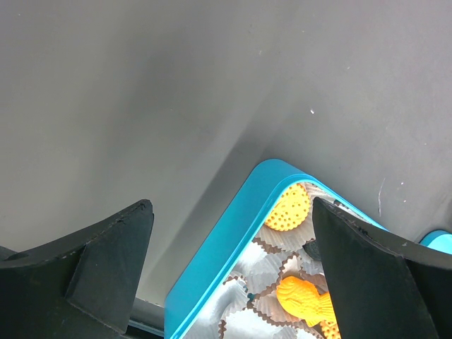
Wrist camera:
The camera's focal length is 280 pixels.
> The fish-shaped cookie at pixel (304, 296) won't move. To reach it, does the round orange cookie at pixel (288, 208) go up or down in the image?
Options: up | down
down
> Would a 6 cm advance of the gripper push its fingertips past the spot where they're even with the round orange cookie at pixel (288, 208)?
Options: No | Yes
Yes
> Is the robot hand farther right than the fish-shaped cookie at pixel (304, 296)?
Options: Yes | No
No
